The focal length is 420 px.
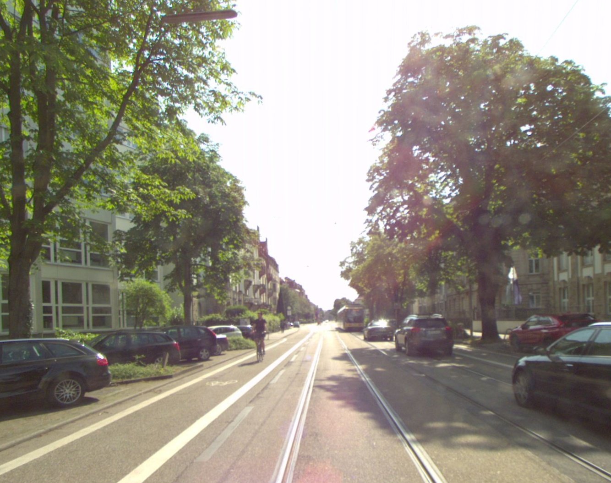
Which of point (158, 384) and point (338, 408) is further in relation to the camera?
point (158, 384)

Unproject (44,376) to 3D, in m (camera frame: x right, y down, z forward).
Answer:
(-5.02, 2.60, 7.83)

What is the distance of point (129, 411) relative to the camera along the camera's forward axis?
8.07 m

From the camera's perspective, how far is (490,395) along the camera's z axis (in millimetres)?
8139

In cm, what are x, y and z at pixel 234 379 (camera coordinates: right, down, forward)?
(-217, 416, 1221)

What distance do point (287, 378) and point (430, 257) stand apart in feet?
86.1

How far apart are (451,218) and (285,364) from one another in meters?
14.7

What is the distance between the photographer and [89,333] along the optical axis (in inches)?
946

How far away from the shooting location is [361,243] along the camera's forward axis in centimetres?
6959

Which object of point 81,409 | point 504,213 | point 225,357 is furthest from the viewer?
point 225,357

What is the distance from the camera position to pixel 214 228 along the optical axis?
22648mm

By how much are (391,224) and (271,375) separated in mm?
17903

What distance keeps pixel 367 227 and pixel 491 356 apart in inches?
582

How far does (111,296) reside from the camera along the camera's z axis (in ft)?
84.8

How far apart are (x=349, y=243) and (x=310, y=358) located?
5444cm

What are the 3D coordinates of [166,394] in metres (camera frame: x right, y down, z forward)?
(-3.46, 3.80, 10.00)

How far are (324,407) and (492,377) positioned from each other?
18.5 feet

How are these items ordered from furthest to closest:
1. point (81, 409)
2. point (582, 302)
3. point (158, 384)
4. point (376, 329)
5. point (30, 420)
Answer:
point (582, 302)
point (376, 329)
point (158, 384)
point (81, 409)
point (30, 420)

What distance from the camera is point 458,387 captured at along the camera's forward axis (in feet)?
30.2

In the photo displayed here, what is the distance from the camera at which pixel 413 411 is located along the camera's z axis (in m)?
6.92

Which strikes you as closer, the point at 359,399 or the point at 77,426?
the point at 77,426

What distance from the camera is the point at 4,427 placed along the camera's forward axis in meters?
7.21
